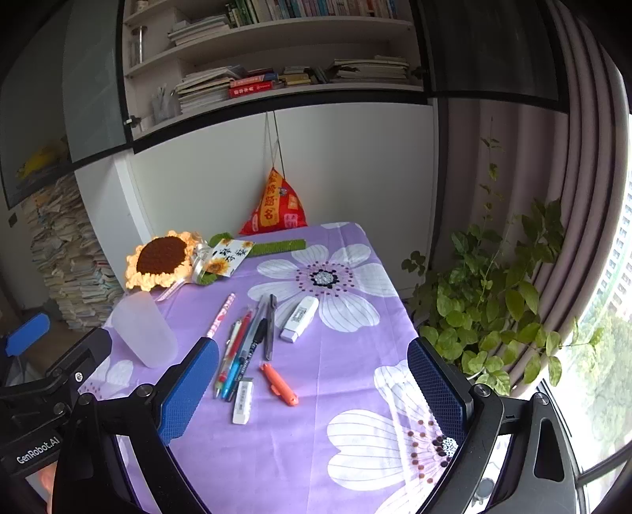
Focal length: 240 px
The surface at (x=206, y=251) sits 45 cm from the camera.
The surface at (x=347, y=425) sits 21 cm from the camera.
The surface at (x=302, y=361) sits 29 cm from the camera.
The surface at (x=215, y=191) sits 71 cm from the camera.
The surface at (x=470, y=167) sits 62 cm from the camera.
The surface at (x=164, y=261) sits 44 cm from the camera.
